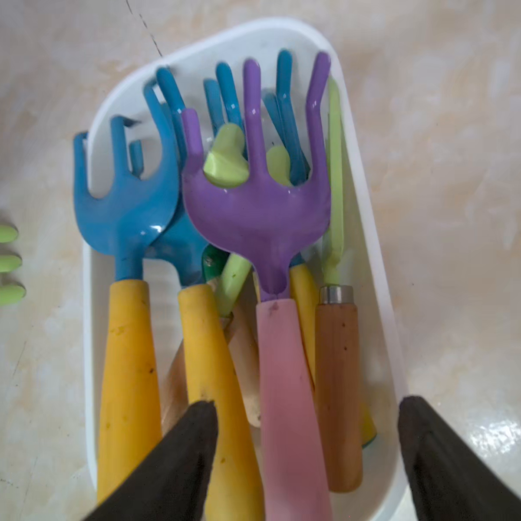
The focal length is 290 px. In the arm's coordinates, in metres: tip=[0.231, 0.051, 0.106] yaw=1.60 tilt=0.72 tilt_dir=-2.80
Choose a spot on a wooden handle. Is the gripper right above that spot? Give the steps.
Wooden handle: pixel (337, 331)
Going straight down, the gripper lands at: (333, 391)
Gap right in the image ≈ 0.003 m
Gap up in the image ≈ 0.026 m
Image right, in the arm's axes = (cos(yaw), sin(yaw)) = (cos(1.60), sin(1.60)) = (-0.029, 1.000)
Image up, in the arm's axes = (-sin(yaw), cos(yaw)) = (-1.000, -0.029)
Move = gap right * image right + gap up * image up = 0.003 * (-0.029, 1.000) + 0.026 * (-1.000, -0.029) = (-0.026, 0.002) m
Goal = tip + move = (0.231, 0.051) + (-0.026, 0.002) = (0.205, 0.053) m
Length of the move = sqrt((-0.026)^2 + 0.002^2) = 0.026 m
Lined up (within 0.02 m)? 0.026 >= 0.02, so no
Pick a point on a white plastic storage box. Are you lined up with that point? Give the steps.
White plastic storage box: pixel (256, 40)
Going straight down, the gripper lands at: (333, 391)
Gap right in the image ≈ -0.040 m
Gap up in the image ≈ 0.181 m
Image right, in the arm's axes = (cos(yaw), sin(yaw)) = (cos(1.60), sin(1.60)) = (-0.029, 1.000)
Image up, in the arm's axes = (-sin(yaw), cos(yaw)) = (-1.000, -0.029)
Move = gap right * image right + gap up * image up = -0.040 * (-0.029, 1.000) + 0.181 * (-1.000, -0.029) = (-0.180, -0.045) m
Goal = tip + move = (0.231, 0.051) + (-0.180, -0.045) = (0.051, 0.006) m
Length of the move = sqrt((-0.180)^2 + (-0.045)^2) = 0.186 m
Lined up (within 0.02 m)? 0.186 >= 0.02, so no
